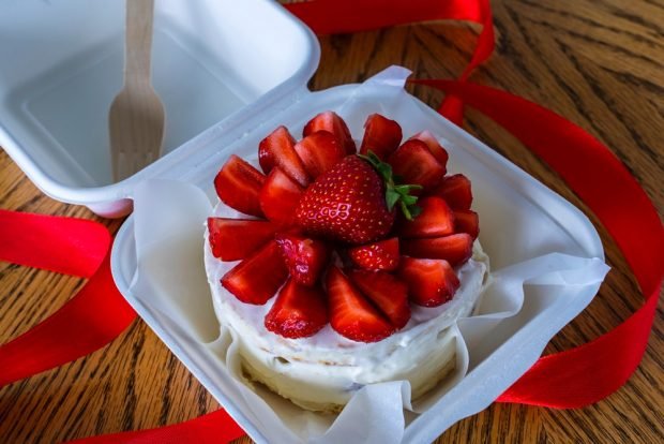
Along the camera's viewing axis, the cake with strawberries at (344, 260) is 44.2 centimeters out.
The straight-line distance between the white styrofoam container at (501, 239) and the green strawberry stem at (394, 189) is 8.6 centimeters.
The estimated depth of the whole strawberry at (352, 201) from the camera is 42.0 centimeters.
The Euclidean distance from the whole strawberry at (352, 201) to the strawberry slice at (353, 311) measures 3.9 centimeters.
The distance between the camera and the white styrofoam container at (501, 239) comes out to 49.8 centimeters.
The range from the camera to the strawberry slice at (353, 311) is 41.6 centimeters.
